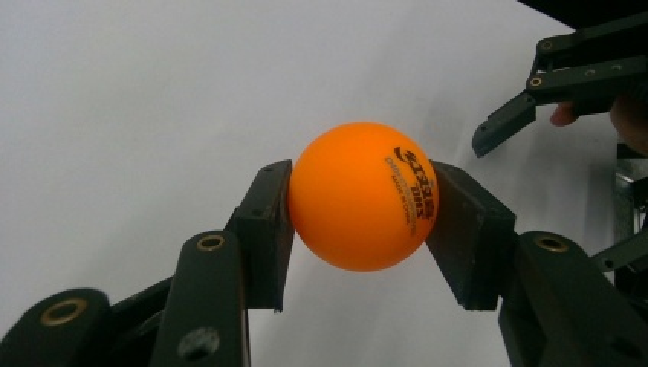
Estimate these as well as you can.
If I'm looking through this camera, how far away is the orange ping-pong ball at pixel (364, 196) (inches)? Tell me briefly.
The orange ping-pong ball at pixel (364, 196) sits about 3.2 inches away.
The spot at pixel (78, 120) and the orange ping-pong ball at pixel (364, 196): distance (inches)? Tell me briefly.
Looks like 7.1 inches.
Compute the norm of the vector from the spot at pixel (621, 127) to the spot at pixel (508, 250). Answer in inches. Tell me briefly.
About 7.2 inches, straight-line.
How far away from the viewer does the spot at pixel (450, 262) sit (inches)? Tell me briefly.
Maybe 3.5 inches.
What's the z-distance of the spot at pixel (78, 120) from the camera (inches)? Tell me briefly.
The spot at pixel (78, 120) sits about 7.2 inches away.
